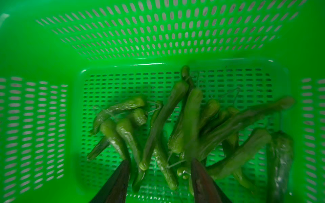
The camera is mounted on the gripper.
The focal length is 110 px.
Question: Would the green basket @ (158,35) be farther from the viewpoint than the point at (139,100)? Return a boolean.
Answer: False

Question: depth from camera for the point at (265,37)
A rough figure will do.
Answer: Its depth is about 0.12 metres.

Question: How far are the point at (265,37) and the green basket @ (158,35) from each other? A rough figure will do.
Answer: Best guess: 0.11 metres.

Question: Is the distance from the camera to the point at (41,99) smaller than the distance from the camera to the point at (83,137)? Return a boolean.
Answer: True

